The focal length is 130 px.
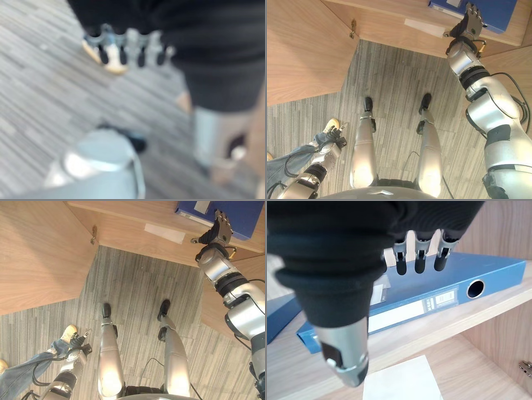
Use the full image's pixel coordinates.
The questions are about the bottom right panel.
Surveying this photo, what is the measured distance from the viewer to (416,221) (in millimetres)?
56

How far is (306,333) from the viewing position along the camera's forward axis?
6.07 inches

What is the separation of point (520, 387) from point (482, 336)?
14.4 centimetres

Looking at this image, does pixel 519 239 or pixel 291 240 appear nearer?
pixel 291 240

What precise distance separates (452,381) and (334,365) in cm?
40.4

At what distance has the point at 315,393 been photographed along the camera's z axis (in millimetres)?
135

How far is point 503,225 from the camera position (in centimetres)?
27.3

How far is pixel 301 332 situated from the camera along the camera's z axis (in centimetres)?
15.5

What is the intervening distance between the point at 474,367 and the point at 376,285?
381 mm

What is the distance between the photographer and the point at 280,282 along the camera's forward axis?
51mm

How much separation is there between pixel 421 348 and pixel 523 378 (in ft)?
1.120

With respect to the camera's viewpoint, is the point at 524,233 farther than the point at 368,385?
No

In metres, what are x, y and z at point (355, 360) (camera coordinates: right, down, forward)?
(-0.022, 0.032, 0.079)

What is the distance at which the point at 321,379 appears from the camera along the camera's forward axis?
0.442ft

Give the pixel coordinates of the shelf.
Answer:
(441, 325)

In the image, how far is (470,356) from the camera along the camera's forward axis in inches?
16.58

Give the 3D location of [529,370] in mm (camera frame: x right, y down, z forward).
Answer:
(299, 140, 279)
